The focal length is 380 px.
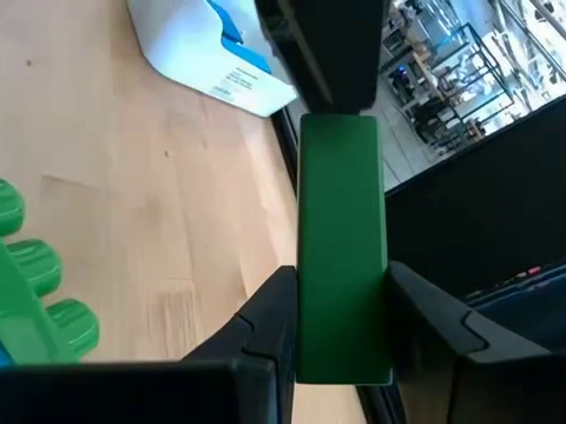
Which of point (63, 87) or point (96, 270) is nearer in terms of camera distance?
point (96, 270)

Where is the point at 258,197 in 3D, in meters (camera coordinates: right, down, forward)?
(-0.023, -0.014, 0.377)

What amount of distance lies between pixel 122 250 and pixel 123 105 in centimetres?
12.1

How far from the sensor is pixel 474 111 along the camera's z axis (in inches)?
171.43

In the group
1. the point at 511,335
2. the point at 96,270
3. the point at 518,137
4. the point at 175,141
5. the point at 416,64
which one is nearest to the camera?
the point at 511,335

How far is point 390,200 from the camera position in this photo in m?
1.468

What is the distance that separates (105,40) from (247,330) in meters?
0.322

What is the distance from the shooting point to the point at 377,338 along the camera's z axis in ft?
0.309

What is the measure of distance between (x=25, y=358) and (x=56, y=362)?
0.014 meters

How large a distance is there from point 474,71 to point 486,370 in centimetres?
513.0

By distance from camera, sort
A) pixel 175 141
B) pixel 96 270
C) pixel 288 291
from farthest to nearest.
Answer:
pixel 175 141, pixel 96 270, pixel 288 291

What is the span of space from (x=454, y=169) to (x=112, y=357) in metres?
1.361

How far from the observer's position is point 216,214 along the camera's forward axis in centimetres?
31.5

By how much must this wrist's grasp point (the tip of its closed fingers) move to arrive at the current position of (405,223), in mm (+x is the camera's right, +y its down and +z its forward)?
(436, 22, 1288)

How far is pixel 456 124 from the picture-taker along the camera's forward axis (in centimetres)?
443.0

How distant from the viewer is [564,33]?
3.928 meters

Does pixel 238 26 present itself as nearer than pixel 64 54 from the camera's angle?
No

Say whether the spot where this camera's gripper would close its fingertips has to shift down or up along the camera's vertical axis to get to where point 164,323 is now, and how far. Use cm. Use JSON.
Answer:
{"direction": "down", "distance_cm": 4.7}

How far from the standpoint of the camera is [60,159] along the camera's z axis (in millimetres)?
230

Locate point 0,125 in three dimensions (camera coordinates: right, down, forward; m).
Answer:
(-0.152, -0.047, 0.212)

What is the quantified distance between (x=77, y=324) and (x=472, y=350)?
0.514 ft

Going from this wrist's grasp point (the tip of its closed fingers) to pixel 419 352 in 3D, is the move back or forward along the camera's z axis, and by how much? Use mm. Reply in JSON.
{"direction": "back", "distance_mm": 39}

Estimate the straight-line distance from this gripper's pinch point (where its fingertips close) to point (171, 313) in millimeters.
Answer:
158

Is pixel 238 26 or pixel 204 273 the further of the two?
pixel 238 26

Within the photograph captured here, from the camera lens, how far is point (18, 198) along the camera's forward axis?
17.4cm

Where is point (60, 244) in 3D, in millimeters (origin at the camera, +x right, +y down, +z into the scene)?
(-117, 17, 206)

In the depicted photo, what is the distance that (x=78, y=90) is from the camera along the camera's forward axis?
0.266 meters
